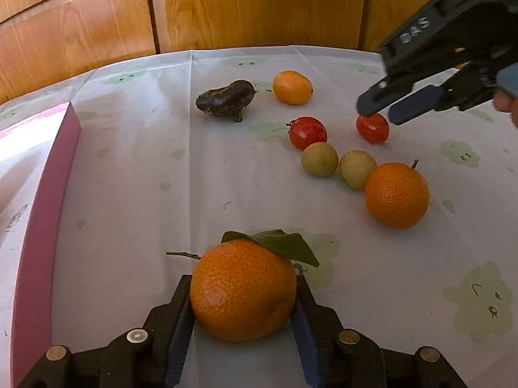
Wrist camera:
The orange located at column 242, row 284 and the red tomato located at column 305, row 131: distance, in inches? 5.4
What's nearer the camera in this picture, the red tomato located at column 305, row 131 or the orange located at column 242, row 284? orange
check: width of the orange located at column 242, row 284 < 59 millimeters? Yes.
